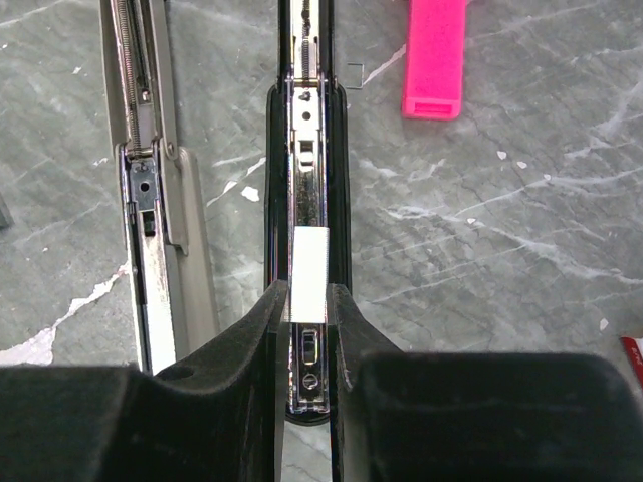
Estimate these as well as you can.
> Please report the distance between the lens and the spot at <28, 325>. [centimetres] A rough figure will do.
21 cm.
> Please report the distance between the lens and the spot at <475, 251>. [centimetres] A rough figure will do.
20 cm.
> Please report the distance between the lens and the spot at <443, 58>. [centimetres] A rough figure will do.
19 cm.
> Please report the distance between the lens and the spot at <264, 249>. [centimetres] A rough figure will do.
20 cm.
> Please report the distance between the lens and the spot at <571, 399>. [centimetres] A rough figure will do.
3 cm.
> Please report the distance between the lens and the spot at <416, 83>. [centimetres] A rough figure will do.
20 cm.
